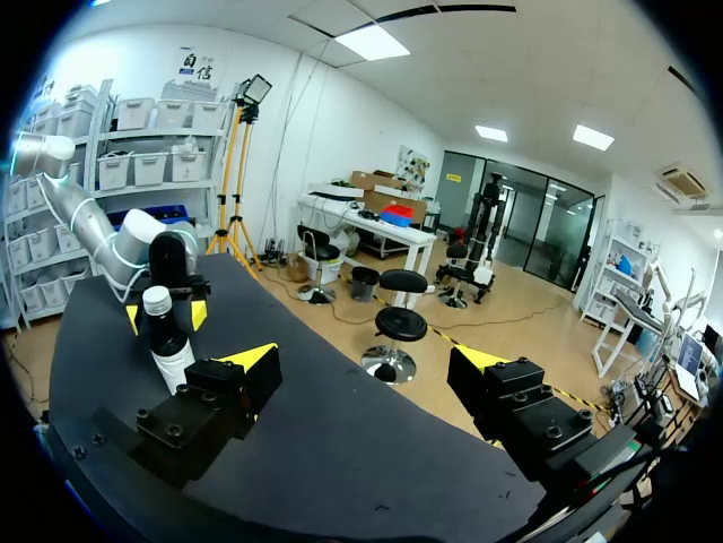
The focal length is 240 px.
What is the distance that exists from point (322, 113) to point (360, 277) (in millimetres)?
2070

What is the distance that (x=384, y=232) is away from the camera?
1.922 m

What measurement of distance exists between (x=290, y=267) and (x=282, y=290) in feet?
0.951

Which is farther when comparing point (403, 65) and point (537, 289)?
point (537, 289)

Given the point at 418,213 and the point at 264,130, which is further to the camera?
the point at 418,213

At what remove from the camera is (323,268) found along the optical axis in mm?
2248

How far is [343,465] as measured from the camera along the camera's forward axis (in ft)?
0.799

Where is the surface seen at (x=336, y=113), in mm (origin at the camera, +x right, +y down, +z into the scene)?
(-403, -1992, 2615)

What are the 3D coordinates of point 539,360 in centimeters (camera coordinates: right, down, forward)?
(157.6, 84.9, 163.8)

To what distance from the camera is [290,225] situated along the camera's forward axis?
9.257 feet

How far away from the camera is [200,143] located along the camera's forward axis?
1.547m

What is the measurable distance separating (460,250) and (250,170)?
2474 millimetres

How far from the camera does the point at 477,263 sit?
2.798 meters

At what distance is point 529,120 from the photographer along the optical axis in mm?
2305

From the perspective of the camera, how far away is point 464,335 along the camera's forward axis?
194.0 cm

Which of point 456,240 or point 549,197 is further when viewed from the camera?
point 456,240

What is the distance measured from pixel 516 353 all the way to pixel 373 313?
4.518ft

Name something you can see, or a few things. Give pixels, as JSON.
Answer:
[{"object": "bottle", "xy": [167, 341]}]
